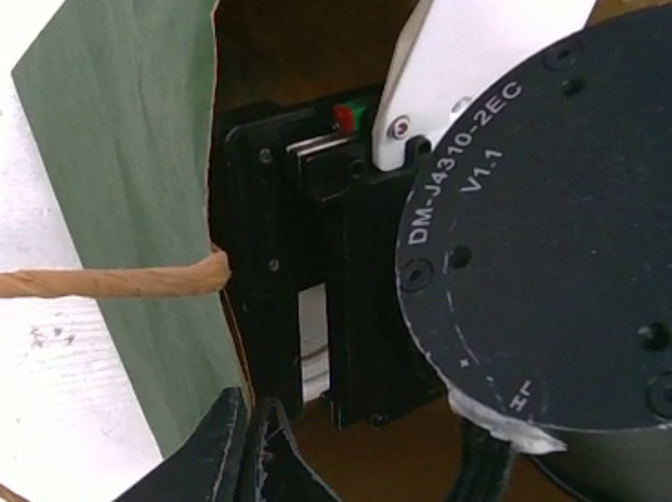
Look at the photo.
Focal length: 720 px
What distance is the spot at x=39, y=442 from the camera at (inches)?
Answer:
14.6 in
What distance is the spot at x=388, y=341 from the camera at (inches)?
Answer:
7.8 in
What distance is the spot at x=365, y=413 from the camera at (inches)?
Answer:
8.2 in
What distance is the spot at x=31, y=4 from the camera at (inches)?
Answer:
13.6 in
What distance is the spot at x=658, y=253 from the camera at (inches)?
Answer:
3.9 in
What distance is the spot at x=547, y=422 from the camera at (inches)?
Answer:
3.7 in
